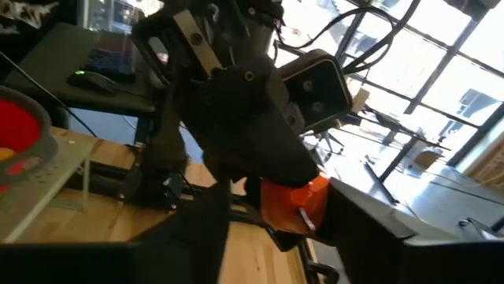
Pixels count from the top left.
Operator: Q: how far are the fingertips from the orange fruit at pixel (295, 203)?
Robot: About 13 mm.
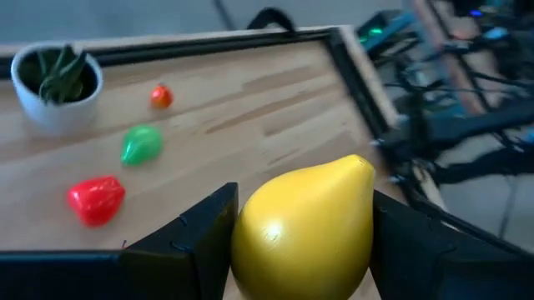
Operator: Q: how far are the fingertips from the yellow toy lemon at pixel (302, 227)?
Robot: About 33 mm.
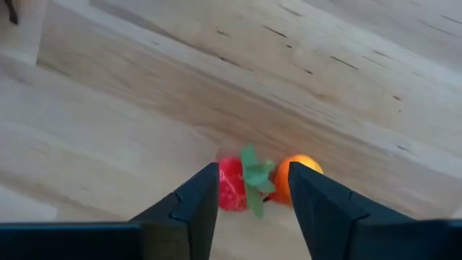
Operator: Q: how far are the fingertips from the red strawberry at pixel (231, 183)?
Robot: About 29 mm.
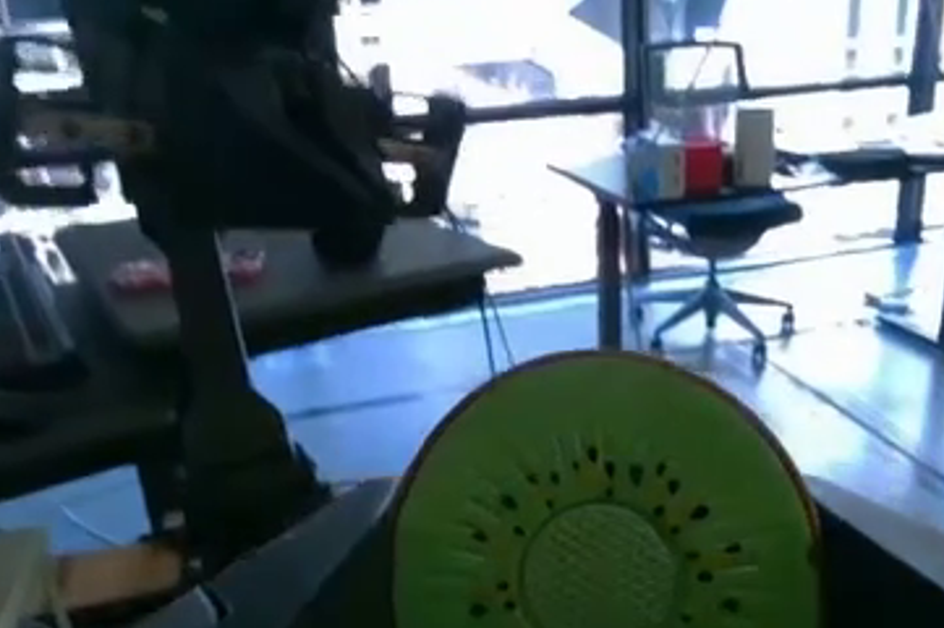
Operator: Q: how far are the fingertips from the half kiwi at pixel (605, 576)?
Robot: About 20 mm.
